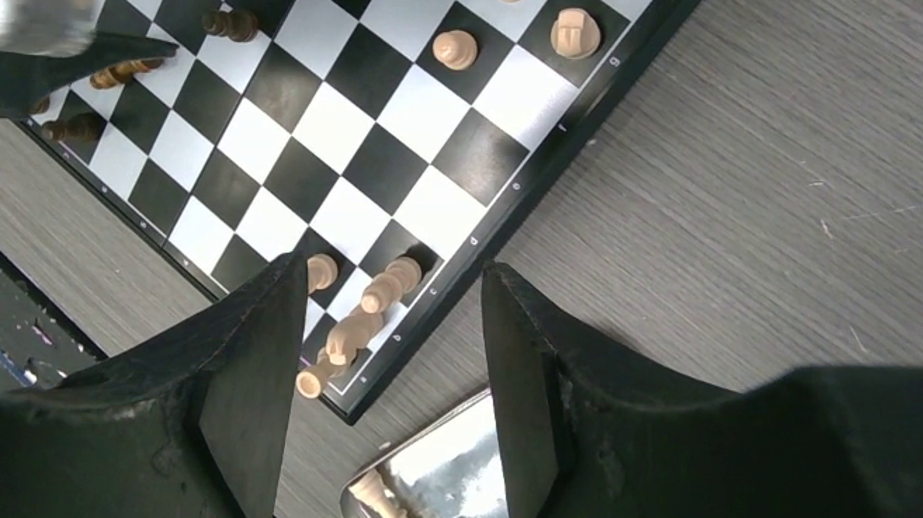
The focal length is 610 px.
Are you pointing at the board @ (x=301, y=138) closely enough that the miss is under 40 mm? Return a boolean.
False
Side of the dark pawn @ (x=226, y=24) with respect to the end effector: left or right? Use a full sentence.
The side of the gripper that the dark pawn @ (x=226, y=24) is on is the left.
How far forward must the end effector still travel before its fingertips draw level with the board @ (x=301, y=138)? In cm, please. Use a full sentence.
In the pointing direction, the distance still to close between the jaws and the board @ (x=301, y=138) is 12.7 cm.
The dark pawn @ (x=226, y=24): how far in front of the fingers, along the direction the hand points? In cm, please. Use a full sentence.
The axial distance from the jaws to the dark pawn @ (x=226, y=24) is 15.2 cm.
